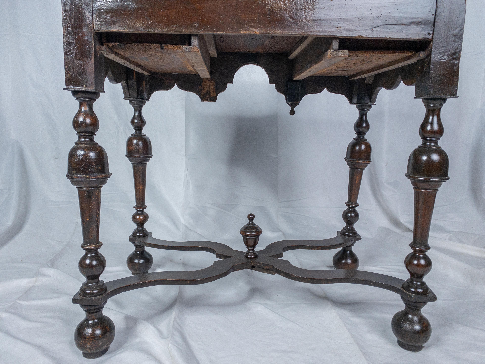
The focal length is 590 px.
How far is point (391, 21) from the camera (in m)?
1.091
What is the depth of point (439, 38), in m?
1.107
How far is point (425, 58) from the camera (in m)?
1.127
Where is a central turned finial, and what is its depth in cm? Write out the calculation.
Location: (251, 237)
Opposite edges: (251, 213), (251, 258)
Size in the image = 258 − 213 = 45 px
Actual size ≈ 10.8 cm
Depth = focal length × actual size ÷ size in the image = 590 × 10.8 ÷ 45 = 141.6 cm
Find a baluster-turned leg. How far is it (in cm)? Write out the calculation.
Location: (89, 207)
Opposite edges: (85, 93), (95, 357)
Size in the image = √((95 − 85)² + (357 − 93)²) = 264 px
Actual size ≈ 50.7 cm
Depth = focal length × actual size ÷ size in the image = 590 × 50.7 ÷ 264 = 113.3 cm
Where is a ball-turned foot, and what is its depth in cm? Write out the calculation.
Location: (411, 326)
Opposite edges: (409, 301), (413, 351)
Size in the image = √((413 − 409)² + (351 − 301)²) = 50 px
Actual size ≈ 10.2 cm
Depth = focal length × actual size ÷ size in the image = 590 × 10.2 ÷ 50 = 120.4 cm
